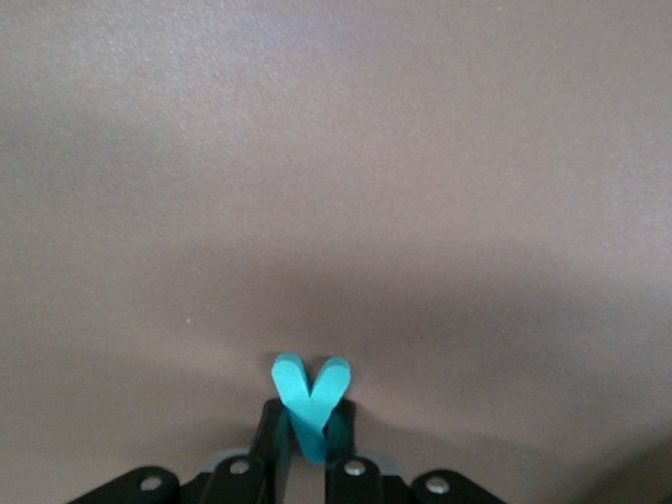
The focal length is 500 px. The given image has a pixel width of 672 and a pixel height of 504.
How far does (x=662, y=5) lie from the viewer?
0.140 m

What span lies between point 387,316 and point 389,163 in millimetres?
47

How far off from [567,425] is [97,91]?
178 mm

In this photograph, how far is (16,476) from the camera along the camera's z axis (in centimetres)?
16.5

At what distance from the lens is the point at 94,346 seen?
0.158 m

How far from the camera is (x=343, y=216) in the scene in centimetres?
15.0

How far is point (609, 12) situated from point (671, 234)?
6.9 centimetres

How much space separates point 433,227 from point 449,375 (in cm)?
4.7

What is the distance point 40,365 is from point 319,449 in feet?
0.306

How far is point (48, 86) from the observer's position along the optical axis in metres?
0.148

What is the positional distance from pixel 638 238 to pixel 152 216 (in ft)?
0.487

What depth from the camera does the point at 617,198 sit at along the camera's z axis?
5.80 inches

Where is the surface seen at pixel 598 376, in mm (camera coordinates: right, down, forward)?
(83, 40, 154)

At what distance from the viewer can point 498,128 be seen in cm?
14.6

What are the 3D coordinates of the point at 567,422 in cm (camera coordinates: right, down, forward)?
(7.4, 5.5, 15.6)

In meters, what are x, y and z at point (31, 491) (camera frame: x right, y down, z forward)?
(-0.102, 0.080, 0.165)

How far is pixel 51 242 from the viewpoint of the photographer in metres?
0.154

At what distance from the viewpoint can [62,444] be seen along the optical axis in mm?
163
